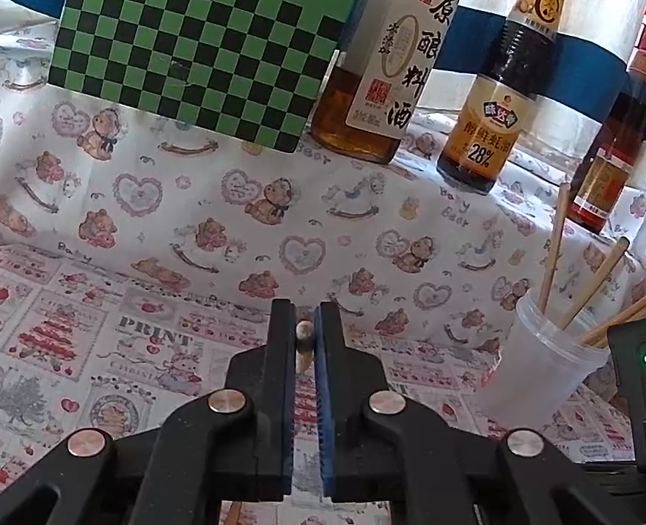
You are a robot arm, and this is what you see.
What's the camera's distance to the spot at pixel x=141, y=471?

6.6cm.

What's the camera's distance to the spot at pixel x=238, y=47?

24.3cm.

What's the camera's distance to the spot at pixel x=377, y=173?

33.1cm.

What's the camera's distance to the spot at pixel x=251, y=171?

30.7cm.

What's the camera's distance to the spot at pixel x=245, y=123?

27.2cm.

